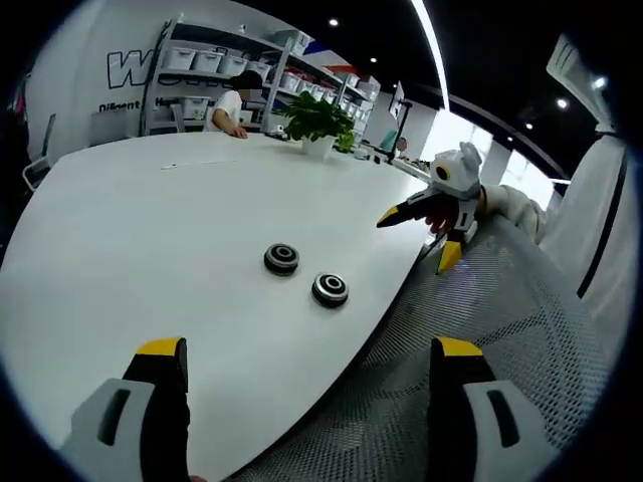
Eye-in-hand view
Which is further off, the small metal wheel at (279, 258) or the potted plant at (317, 123)? Answer in a sentence.
Answer:
From the camera's viewpoint, the farther of the small metal wheel at (279, 258) and the potted plant at (317, 123) is the potted plant.
Does the small metal wheel at (279, 258) fit in 9 centimeters of space side to side? Yes or no?
Answer:
yes
Report the point-to-point distance between the small metal wheel at (279, 258) and the potted plant at (317, 123). In cm, please. No need to be exact. Answer in a sentence.
Answer:
The direct distance between the small metal wheel at (279, 258) and the potted plant at (317, 123) works out to 78 centimeters.
